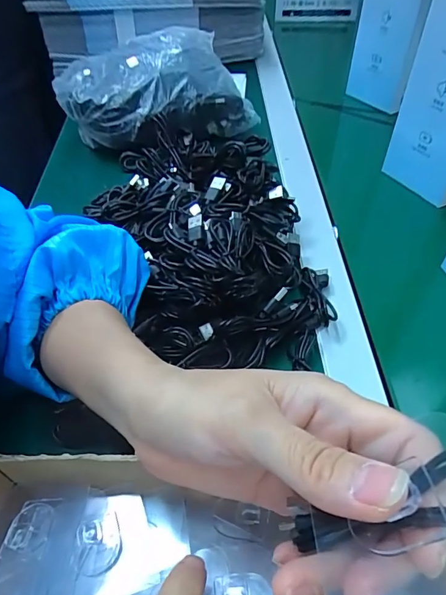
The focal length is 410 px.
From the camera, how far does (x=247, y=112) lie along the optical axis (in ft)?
1.94

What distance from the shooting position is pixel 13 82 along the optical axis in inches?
31.83

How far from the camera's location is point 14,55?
792 mm

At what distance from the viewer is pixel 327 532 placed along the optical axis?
0.431ft

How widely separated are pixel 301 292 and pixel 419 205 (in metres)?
0.23

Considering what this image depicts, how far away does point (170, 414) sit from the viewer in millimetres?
154

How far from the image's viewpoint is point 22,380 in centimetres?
25.6

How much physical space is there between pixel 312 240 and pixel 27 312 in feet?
0.97

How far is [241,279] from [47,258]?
0.13 metres

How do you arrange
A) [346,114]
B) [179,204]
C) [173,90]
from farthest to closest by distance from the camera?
1. [346,114]
2. [173,90]
3. [179,204]

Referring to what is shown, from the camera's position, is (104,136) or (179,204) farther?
(104,136)

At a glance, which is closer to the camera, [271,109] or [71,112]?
[71,112]

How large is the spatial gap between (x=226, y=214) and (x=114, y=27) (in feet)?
1.82

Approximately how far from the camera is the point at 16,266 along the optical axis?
257 millimetres

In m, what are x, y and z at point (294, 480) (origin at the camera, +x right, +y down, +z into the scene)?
(0.023, 0.060, 0.125)

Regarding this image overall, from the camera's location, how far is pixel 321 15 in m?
1.03

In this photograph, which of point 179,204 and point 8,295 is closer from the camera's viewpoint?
point 8,295

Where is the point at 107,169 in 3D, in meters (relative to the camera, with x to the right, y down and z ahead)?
(-0.178, -0.178, 0.668)

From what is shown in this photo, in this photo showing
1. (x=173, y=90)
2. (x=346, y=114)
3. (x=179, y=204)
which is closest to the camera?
(x=179, y=204)

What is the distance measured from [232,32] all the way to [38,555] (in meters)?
0.84

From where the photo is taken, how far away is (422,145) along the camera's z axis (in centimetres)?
49.4

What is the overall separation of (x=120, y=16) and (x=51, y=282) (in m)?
0.64

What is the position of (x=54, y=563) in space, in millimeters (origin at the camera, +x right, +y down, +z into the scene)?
(-85, 135, 181)
